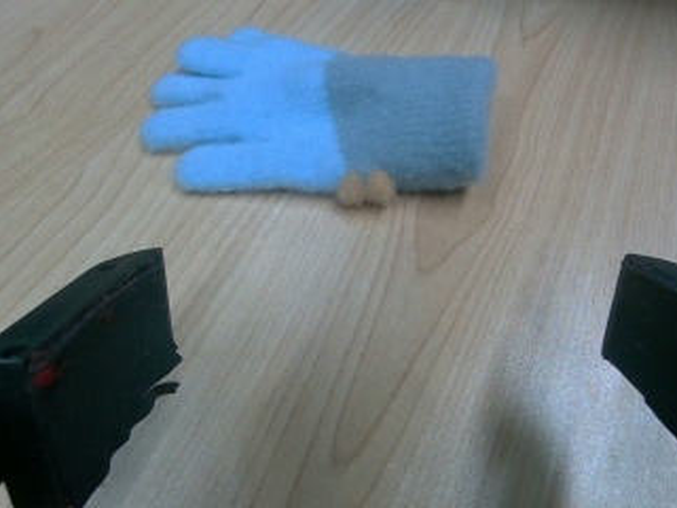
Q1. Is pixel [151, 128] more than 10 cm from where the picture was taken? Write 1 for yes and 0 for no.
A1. 1

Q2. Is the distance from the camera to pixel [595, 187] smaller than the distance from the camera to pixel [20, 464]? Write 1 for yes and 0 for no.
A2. 0

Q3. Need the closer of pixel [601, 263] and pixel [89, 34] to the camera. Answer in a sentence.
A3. Pixel [601, 263] is nearer.

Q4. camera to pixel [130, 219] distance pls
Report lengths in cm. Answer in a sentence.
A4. The depth is 15.8 cm.

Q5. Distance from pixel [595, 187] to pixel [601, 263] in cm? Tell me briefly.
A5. About 3.1 cm, straight-line.

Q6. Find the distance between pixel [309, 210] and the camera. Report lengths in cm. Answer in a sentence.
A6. It's 15.4 cm away.

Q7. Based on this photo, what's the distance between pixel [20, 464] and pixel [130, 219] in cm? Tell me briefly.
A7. Estimated: 10.9 cm.

